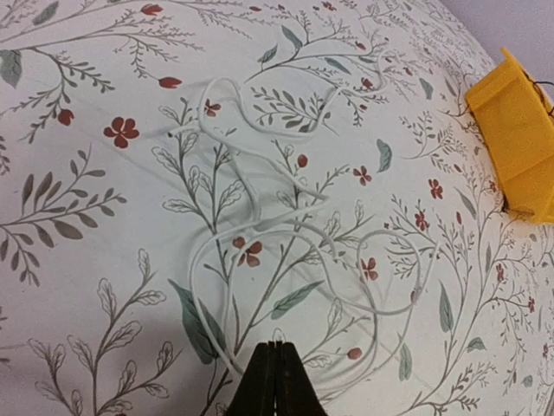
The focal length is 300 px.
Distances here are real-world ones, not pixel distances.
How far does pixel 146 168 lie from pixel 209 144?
1.25 inches

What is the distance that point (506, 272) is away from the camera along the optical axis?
192 mm

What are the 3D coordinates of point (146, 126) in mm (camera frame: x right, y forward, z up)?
(-60, 126, 36)

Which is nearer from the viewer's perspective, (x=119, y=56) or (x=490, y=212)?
(x=119, y=56)

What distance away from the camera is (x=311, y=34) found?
206 mm

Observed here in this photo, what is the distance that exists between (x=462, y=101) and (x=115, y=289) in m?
0.357

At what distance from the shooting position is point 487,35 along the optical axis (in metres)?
0.490

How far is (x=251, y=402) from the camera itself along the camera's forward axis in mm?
60

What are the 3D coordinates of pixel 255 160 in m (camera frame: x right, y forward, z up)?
(-0.009, 0.141, 0.021)

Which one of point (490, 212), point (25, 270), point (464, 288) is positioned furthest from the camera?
point (490, 212)

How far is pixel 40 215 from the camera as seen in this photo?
0.094m

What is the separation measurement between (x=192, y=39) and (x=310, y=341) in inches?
7.03

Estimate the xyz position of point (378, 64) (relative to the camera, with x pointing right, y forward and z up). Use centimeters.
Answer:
(9.0, 22.5, 12.0)

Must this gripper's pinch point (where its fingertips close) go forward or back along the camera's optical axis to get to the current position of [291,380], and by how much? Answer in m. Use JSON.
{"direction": "back", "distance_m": 0.025}

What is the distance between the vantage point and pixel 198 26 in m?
0.166

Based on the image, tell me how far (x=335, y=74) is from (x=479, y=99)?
19.0cm

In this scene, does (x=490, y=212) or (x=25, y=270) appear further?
(x=490, y=212)

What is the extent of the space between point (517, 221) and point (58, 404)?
369mm

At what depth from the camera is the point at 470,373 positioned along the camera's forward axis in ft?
0.461

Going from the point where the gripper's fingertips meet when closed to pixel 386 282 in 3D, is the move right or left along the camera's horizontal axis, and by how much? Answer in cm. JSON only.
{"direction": "right", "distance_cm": 5.8}

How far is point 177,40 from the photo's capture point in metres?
0.155

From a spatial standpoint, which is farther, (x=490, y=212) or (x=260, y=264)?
(x=490, y=212)

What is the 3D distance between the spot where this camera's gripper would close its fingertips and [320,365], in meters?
0.033

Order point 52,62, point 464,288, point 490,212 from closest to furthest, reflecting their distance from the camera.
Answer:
point 52,62, point 464,288, point 490,212

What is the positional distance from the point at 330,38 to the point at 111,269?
0.224 m

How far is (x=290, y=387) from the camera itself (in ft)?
0.215

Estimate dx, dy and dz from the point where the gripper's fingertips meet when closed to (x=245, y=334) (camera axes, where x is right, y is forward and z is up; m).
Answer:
(-0.012, 0.015, 0.000)
